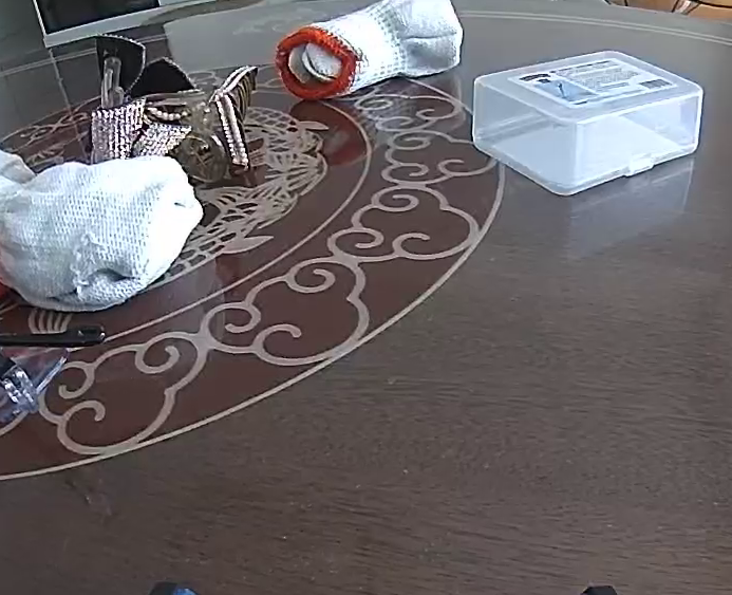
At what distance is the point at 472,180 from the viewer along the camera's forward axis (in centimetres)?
24.6

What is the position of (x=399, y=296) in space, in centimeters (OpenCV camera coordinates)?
(1.0, 0.0, 19.5)

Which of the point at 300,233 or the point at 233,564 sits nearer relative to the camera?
the point at 233,564

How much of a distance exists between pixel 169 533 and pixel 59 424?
5.6 cm

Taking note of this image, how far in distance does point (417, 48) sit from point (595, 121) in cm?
14.1

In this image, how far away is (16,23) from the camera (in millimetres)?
3670

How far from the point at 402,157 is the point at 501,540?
0.579 feet

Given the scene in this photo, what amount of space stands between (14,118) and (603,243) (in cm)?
42.6

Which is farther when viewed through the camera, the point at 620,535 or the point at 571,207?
the point at 571,207

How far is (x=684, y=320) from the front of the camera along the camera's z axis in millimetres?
176

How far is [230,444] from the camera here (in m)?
0.157

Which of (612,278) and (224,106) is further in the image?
(224,106)

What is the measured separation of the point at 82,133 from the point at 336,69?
162 mm

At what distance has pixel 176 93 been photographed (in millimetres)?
239

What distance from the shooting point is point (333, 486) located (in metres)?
0.144

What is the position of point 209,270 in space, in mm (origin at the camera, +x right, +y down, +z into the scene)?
(-53, -10, 218)

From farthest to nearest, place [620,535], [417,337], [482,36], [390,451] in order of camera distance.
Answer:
[482,36]
[417,337]
[390,451]
[620,535]

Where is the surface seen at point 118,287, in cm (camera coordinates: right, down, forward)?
(-7.7, -0.5, 19.6)

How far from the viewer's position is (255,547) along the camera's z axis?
0.133 m

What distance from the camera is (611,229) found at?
0.703 feet

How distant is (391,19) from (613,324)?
0.220m

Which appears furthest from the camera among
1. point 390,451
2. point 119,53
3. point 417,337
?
point 119,53

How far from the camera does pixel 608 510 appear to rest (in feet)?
0.428
